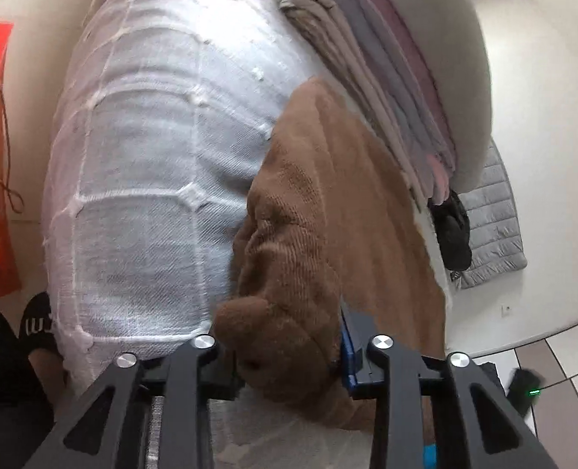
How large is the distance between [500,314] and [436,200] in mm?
1557

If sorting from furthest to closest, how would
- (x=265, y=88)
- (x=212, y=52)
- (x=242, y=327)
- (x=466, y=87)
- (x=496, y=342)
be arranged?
1. (x=496, y=342)
2. (x=466, y=87)
3. (x=265, y=88)
4. (x=212, y=52)
5. (x=242, y=327)

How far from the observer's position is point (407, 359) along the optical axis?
2.86 inches

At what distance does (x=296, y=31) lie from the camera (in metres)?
0.450

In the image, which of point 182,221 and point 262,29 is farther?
point 262,29

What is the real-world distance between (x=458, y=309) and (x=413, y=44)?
2.016m

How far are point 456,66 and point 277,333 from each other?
75.6cm

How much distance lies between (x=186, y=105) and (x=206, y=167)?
0.048m

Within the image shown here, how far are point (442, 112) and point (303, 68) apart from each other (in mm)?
518

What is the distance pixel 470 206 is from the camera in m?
1.623

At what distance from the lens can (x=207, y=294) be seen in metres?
0.136

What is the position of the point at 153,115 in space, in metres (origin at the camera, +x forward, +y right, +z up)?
(0.135, -0.084, 0.072)

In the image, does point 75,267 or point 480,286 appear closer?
point 75,267

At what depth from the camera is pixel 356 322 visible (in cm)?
9.7

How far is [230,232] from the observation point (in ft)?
0.511

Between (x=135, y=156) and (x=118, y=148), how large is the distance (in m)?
0.012

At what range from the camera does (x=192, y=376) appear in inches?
2.56

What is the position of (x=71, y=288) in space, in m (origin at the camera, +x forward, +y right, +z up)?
(0.097, -0.109, -0.028)

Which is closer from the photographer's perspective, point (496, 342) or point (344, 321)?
point (344, 321)

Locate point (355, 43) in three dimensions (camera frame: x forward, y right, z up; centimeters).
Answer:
(49.3, 15.8, 45.5)

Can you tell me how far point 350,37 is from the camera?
1.576ft

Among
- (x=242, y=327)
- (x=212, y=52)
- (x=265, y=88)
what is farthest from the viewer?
(x=265, y=88)

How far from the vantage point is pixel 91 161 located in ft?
0.369
